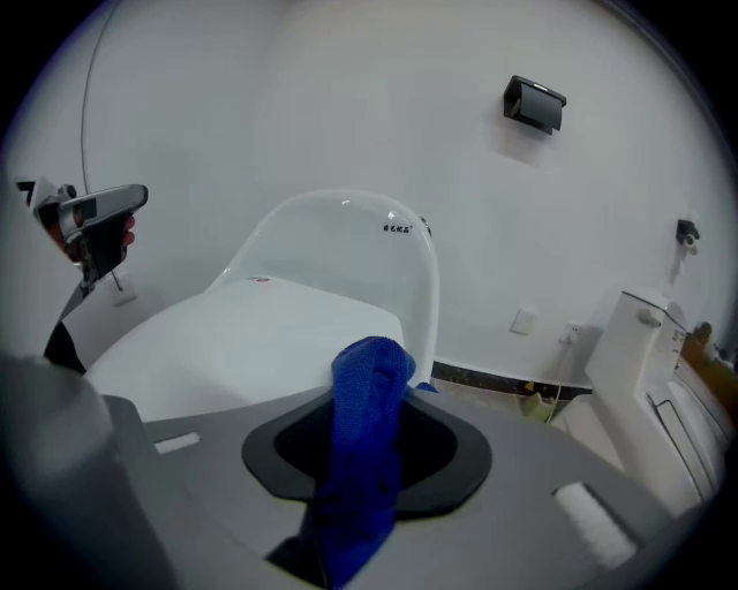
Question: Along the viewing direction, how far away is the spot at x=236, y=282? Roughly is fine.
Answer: 27 cm.

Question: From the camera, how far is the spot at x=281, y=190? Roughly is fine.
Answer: 59 cm.

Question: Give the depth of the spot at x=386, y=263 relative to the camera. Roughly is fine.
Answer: 28 cm.

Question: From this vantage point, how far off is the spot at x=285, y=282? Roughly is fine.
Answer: 28 cm.

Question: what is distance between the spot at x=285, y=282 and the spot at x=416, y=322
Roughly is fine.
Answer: 22 cm.

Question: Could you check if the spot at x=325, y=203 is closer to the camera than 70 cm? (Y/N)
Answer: Y.

